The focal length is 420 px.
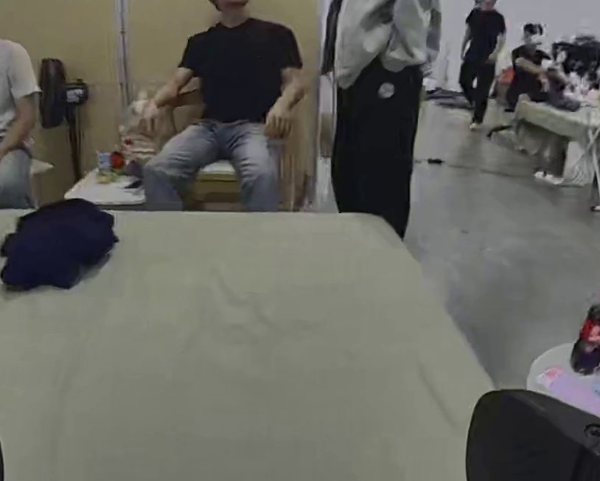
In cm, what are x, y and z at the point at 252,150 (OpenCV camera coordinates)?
(-16.8, -32.2, 147.9)

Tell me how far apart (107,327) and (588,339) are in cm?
83.4

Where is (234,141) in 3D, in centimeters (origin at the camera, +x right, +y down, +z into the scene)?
(-25.6, -39.0, 160.6)

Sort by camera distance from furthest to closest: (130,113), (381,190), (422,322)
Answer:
1. (130,113)
2. (381,190)
3. (422,322)

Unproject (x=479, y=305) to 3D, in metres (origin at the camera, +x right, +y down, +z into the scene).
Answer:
(0.742, 0.271, 1.639)

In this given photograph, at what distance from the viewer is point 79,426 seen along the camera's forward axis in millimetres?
480

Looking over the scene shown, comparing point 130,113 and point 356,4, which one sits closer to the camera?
point 356,4

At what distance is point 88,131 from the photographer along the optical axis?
6.265 ft

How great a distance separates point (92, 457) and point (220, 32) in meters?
1.685

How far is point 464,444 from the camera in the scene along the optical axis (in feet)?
1.676

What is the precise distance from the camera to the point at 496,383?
1256 millimetres

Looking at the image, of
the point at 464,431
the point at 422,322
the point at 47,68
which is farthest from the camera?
the point at 47,68

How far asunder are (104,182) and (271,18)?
43.18 inches

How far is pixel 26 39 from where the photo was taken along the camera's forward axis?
1.648m

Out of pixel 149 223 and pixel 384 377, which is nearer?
pixel 384 377

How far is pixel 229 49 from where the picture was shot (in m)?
1.623

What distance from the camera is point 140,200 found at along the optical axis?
1.578 m

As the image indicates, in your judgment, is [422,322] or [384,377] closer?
[384,377]

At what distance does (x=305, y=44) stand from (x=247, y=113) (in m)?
0.506

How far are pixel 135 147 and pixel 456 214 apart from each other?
73.09 inches

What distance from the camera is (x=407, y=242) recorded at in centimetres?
212.5

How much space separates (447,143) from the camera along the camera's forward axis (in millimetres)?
4087

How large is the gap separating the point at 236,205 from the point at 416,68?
0.854m
